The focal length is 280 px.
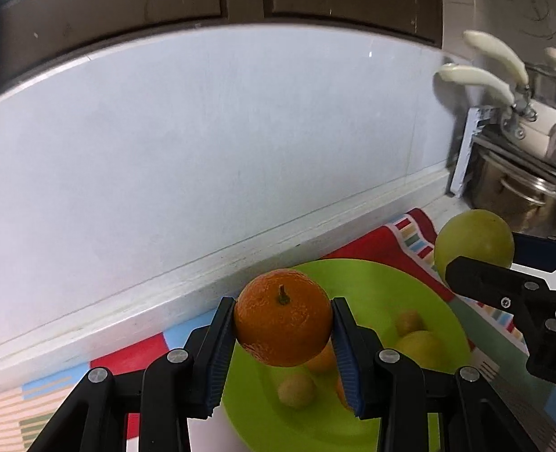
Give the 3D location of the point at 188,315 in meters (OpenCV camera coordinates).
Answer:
(-0.084, 0.084, 0.241)

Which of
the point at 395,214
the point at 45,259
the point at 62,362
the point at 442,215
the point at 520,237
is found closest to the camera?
the point at 520,237

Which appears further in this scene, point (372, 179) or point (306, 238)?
point (372, 179)

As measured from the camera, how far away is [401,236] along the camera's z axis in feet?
1.059

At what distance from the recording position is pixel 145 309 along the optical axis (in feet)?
0.713

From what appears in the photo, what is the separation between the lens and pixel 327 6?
23.3cm

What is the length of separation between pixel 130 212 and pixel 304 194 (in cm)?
16.2

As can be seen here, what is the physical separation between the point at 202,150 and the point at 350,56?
15.8 cm

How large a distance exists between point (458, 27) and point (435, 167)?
273mm

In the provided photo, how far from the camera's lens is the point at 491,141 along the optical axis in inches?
12.42

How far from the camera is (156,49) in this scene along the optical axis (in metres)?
0.138

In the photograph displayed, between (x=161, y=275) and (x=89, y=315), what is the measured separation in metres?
0.082

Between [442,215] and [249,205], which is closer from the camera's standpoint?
[249,205]

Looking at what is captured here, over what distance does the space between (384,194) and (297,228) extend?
5.42 inches

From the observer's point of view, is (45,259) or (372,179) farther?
(372,179)

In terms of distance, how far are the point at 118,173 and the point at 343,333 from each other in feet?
0.558

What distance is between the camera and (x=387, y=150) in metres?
0.307

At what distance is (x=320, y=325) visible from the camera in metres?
0.095

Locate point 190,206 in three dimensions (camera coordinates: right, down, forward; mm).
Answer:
(-69, -16, 211)

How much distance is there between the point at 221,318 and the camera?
9.7cm

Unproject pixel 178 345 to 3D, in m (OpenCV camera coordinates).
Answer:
(-0.090, 0.107, 0.221)

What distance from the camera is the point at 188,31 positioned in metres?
0.144

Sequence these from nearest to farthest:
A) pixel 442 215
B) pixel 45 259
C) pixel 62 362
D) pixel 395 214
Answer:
pixel 45 259, pixel 62 362, pixel 395 214, pixel 442 215
